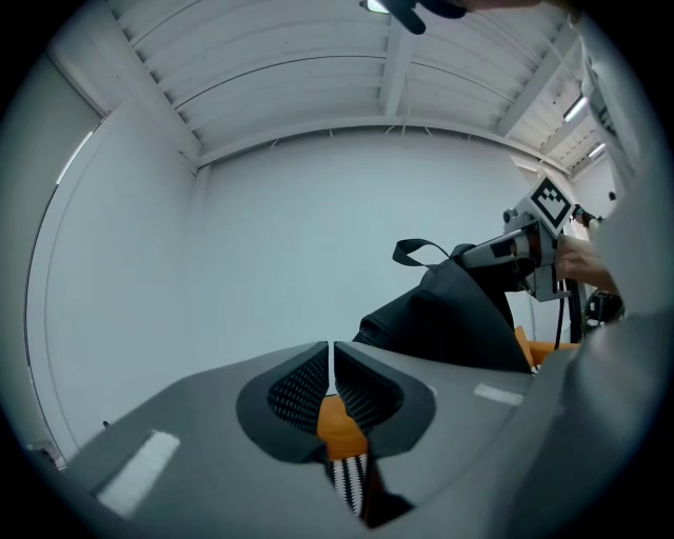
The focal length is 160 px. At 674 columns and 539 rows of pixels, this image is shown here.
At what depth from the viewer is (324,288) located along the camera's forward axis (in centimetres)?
105.4

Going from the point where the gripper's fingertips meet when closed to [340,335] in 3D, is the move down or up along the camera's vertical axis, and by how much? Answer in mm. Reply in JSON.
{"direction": "down", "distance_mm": 386}

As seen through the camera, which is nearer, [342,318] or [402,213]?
[342,318]

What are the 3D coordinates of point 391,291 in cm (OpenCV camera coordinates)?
(38.0, 15.7, 103.8)

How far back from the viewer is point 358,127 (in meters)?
1.405

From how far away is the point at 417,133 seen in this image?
1.389 m

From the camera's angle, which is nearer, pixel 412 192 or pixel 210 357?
pixel 210 357

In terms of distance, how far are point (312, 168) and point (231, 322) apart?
1429 millimetres

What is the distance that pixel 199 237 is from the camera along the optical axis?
3.782ft

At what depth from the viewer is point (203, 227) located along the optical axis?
3.877 feet

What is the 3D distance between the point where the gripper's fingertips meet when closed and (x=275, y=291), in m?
1.043

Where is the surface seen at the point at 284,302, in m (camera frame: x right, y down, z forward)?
(-0.342, 0.237, 1.039)

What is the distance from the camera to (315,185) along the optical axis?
4.056 feet

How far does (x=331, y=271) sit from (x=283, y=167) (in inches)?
42.37

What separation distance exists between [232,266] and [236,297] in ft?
0.790

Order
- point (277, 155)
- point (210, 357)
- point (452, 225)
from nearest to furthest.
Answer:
point (210, 357) → point (452, 225) → point (277, 155)

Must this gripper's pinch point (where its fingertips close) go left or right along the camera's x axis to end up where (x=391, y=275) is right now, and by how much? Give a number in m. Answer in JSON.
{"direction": "right", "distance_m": 0.379}

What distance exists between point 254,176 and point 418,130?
1923mm

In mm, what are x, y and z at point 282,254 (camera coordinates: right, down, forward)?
(-380, -100, 1115)

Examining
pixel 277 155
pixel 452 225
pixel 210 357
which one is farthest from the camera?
pixel 277 155

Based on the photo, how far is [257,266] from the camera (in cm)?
109.7

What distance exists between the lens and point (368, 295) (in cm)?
103.7

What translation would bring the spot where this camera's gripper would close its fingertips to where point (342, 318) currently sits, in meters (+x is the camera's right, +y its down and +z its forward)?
(0.041, 0.278, 0.899)

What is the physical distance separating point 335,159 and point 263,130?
0.762m

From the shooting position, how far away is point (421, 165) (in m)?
1.272

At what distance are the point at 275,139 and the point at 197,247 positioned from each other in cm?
125.8
